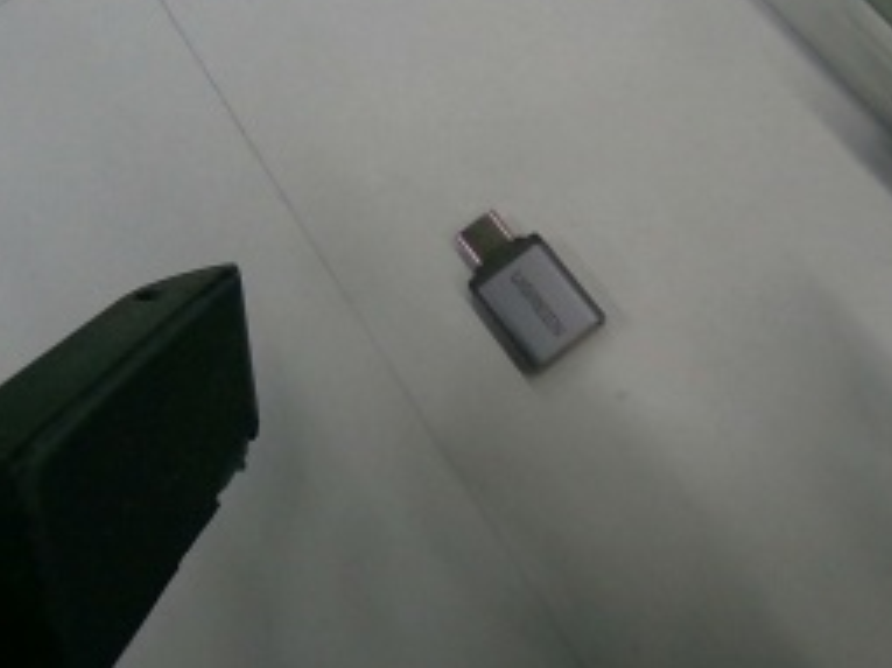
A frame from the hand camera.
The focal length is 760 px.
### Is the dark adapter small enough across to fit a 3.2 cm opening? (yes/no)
yes

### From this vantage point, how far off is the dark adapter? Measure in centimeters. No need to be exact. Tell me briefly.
About 12 cm.

